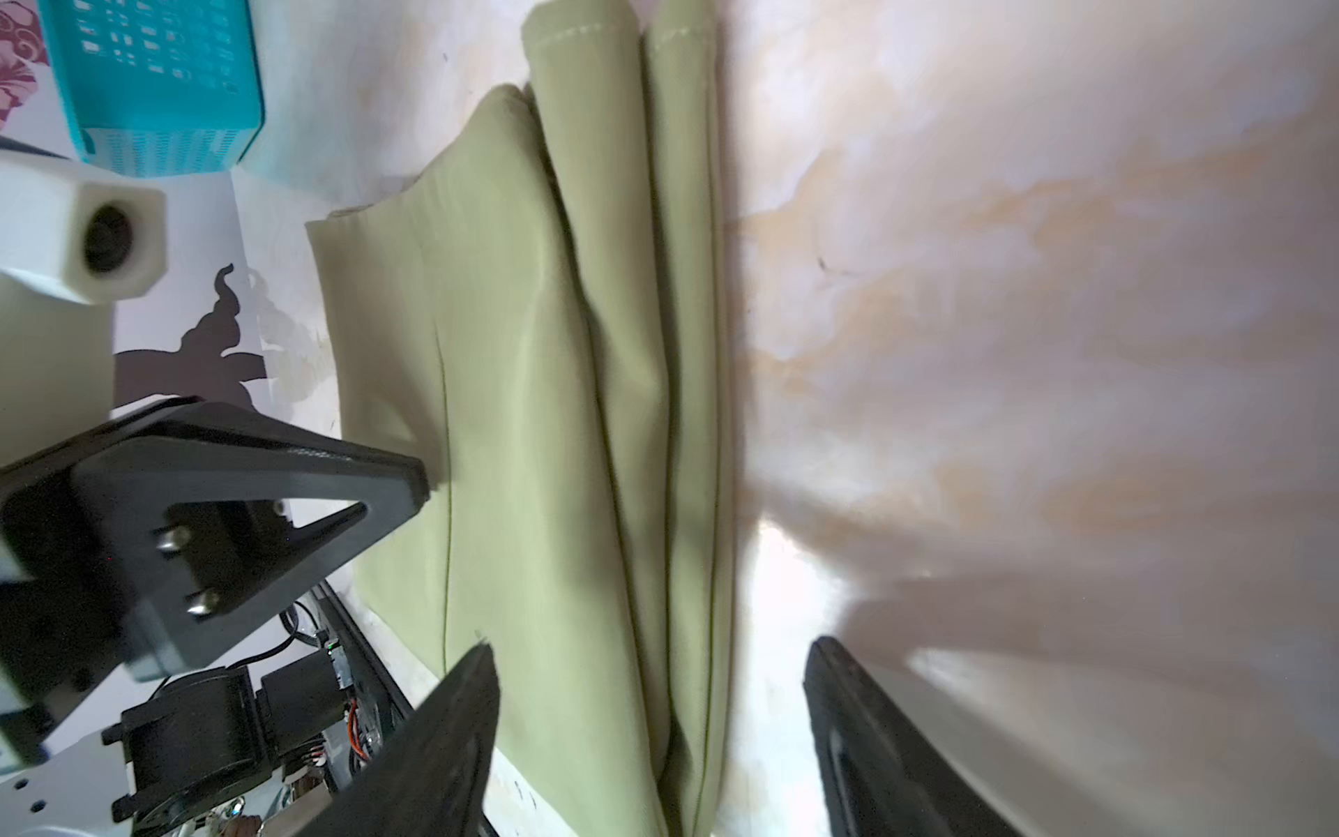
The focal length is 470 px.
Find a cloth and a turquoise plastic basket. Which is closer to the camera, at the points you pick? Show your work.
Cloth: at (565, 396), depth ≈ 11.4 cm
Turquoise plastic basket: at (150, 62), depth ≈ 31.7 cm
Depths: 11.4 < 31.7
Closer: cloth
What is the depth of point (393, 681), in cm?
38.1
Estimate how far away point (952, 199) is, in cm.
7.5
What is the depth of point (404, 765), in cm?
6.6
